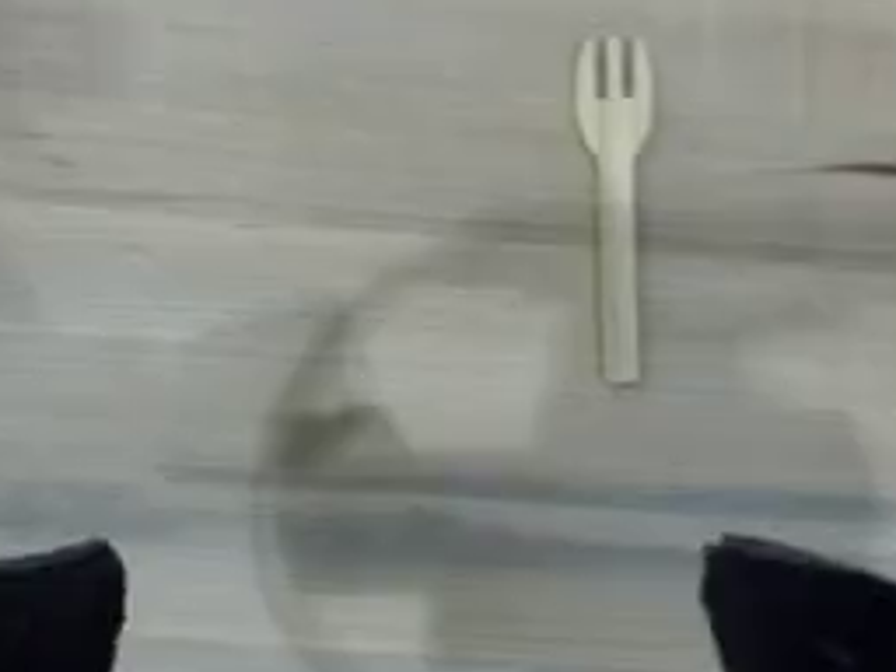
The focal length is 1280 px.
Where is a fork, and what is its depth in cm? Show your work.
Location: (617, 197)
Edge pixels: (616, 36), (616, 383)
Apparent size = 383 − 36 = 347 px
Physical size ≈ 11.3 cm
Distance from the camera = focal length × physical size / apparent size = 1280 × 11.3 / 347 = 41.7 cm
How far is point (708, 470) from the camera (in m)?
0.44
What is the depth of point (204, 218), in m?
0.43
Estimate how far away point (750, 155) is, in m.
0.43
